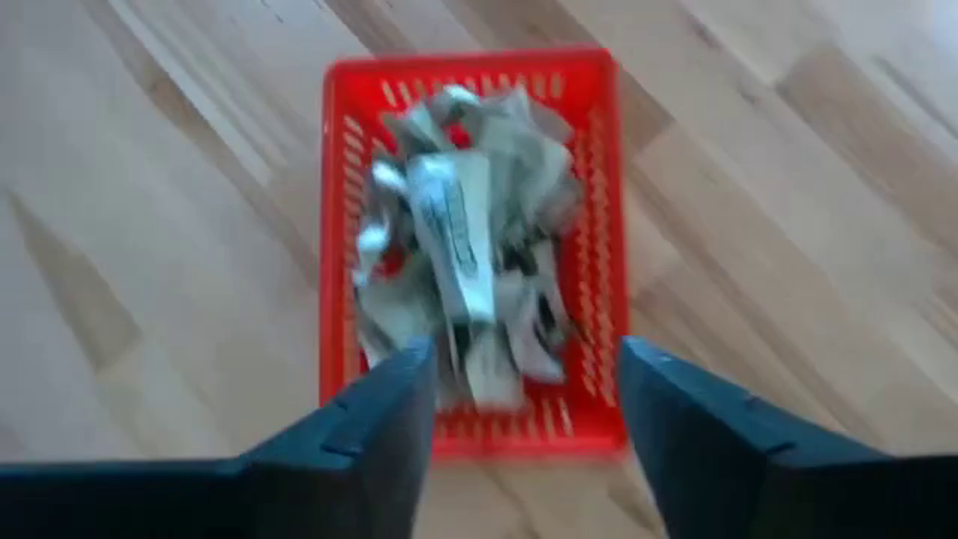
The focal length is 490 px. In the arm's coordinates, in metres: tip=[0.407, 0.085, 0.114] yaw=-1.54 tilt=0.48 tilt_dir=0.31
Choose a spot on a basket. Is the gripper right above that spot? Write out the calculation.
Basket: at (467, 63)
Spot straight below the gripper: (544, 338)
Offset right in the image ≈ -0.029 m
Offset up in the image ≈ 0.107 m
Image right, in the arm's axes = (cos(yaw), sin(yaw)) = (cos(-1.54), sin(-1.54)) = (0.031, -1.000)
Image up, in the arm's axes = (-sin(yaw), cos(yaw)) = (1.000, 0.031)
Move = offset right × image right + offset up × image up = -0.029 × (0.031, -1.000) + 0.107 × (1.000, 0.031) = (0.106, 0.032) m
New position = tip + move = (0.407, 0.085) + (0.106, 0.032) = (0.513, 0.117) m
Distance to move = √(0.106² + 0.032²) = 0.111 m
Lined up (within 0.02 m)? 0.111 ≥ 0.02, so no
